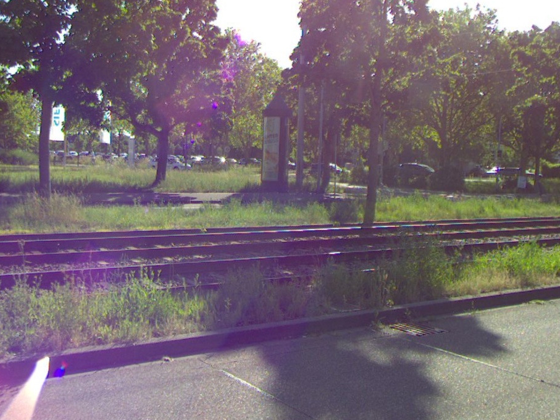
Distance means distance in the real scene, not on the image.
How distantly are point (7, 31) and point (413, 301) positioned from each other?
9128 millimetres

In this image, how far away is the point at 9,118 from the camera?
1777 inches

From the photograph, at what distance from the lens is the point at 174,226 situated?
13813mm

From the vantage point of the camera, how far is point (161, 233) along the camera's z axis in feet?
41.9

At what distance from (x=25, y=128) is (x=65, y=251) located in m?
42.7

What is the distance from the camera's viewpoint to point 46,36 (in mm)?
12934

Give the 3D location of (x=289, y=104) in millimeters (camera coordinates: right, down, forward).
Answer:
(556, -6689, 40743)

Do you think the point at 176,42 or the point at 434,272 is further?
the point at 176,42

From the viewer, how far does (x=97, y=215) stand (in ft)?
46.1

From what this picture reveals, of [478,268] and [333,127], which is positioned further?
[333,127]

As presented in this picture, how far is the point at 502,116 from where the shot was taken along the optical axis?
181 ft

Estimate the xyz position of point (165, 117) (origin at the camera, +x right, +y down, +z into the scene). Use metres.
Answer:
(-5.46, -4.21, 28.39)

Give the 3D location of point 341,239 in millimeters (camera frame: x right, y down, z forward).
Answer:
(1306, 619, 14134)

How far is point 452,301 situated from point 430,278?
444 millimetres

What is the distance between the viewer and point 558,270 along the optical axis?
984 cm

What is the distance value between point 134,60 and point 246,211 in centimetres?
494

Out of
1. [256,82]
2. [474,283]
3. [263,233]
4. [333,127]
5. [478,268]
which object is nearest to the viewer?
[474,283]

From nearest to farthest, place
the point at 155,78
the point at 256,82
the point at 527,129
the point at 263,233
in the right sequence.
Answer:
the point at 263,233 < the point at 155,78 < the point at 527,129 < the point at 256,82

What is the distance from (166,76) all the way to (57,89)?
16653mm

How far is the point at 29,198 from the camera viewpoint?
13.1 metres

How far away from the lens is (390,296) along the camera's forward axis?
7.07 meters

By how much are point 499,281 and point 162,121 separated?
24646mm

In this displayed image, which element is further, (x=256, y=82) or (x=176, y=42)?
(x=256, y=82)
